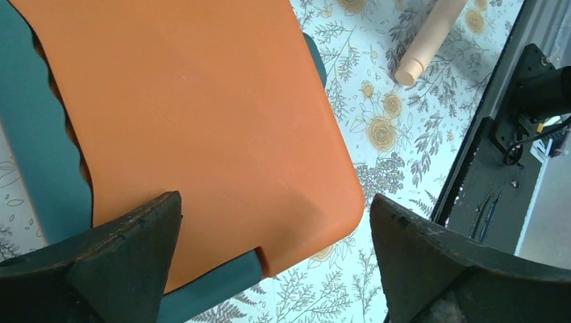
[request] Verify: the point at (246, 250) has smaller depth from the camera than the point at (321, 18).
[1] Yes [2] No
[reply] [1]
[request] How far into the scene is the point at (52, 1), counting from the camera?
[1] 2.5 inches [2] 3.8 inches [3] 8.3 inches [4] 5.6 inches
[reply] [4]
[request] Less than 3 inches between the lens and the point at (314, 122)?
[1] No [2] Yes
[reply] [1]
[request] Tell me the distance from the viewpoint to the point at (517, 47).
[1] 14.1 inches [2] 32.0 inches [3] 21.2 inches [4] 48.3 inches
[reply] [3]
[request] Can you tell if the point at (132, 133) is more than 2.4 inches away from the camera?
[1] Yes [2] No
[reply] [1]
